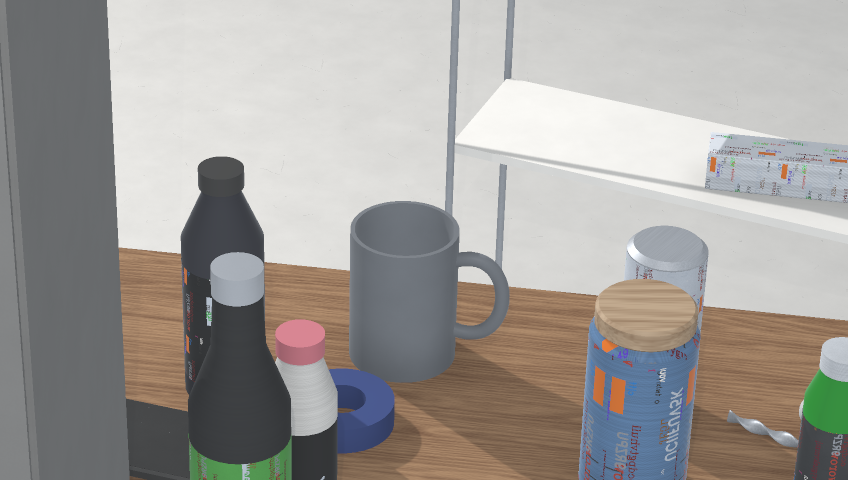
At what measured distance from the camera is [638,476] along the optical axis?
1.558 metres

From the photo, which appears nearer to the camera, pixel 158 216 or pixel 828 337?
pixel 828 337

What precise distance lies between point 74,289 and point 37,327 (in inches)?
4.56

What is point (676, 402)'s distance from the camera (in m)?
1.536

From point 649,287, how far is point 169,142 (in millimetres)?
1736

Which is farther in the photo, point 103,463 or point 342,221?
point 342,221

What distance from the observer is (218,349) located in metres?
1.405

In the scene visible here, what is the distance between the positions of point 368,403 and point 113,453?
0.751 ft

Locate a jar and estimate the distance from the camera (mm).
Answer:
[639, 383], 1521 mm

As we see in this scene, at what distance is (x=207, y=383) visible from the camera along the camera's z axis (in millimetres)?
1414

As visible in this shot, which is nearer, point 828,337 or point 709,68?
point 828,337

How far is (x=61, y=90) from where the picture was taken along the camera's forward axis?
1.224m

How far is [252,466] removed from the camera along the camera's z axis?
142.7 centimetres

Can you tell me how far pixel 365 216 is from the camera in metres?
1.694

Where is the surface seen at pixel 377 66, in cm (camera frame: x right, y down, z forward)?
(-6.4, -23.9, 340.5)

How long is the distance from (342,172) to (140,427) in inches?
60.73

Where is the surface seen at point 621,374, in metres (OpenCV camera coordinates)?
(0.121, 0.083, 1.521)

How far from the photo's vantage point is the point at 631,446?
1.547 metres
